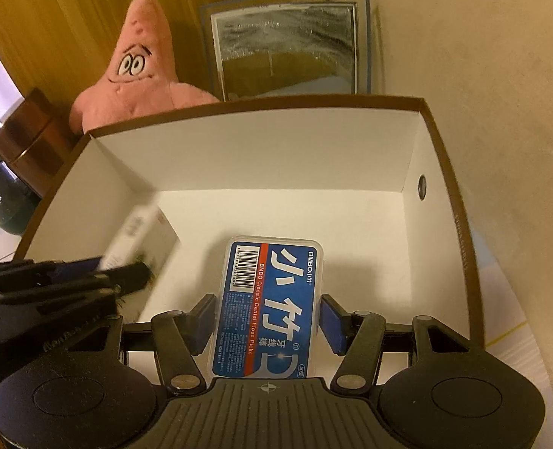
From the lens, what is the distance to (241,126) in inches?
9.30

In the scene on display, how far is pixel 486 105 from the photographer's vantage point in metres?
0.18

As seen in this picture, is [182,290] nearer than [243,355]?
No

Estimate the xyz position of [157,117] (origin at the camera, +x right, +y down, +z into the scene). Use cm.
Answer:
(-11.2, -10.3, 23.9)

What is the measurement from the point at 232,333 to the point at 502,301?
249 mm

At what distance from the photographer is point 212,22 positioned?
0.30 m

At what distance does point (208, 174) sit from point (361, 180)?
161mm

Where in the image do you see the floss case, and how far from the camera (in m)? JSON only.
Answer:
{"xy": [269, 304], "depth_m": 0.127}

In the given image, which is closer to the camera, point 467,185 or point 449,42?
point 449,42

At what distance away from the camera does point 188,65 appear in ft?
1.17

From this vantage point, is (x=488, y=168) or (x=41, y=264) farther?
(x=488, y=168)

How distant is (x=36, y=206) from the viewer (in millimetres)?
347

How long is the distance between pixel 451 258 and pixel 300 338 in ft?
0.32

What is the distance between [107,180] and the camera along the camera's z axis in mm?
294

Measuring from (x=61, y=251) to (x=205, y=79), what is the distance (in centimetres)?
30.1

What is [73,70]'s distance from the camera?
28.8cm

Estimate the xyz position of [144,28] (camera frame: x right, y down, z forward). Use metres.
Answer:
(-0.156, -0.239, 0.255)

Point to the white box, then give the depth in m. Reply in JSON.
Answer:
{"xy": [269, 149], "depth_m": 0.255}

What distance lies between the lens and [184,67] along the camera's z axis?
0.35 meters
